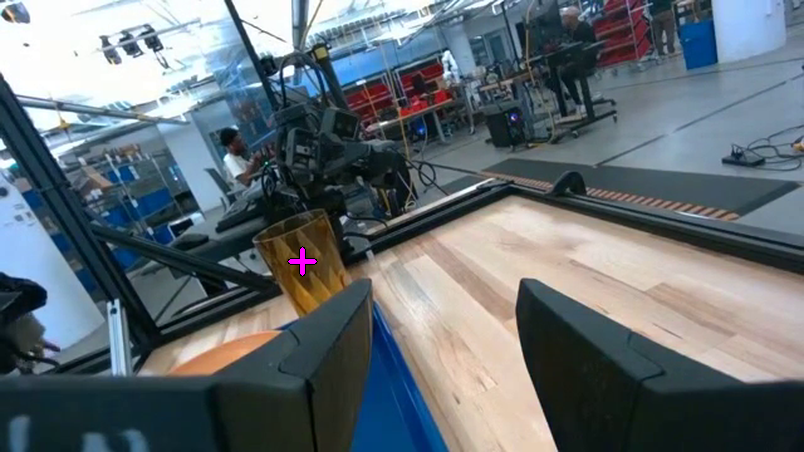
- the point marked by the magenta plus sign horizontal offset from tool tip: left 12.5 cm
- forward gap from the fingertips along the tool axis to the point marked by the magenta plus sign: 31.0 cm
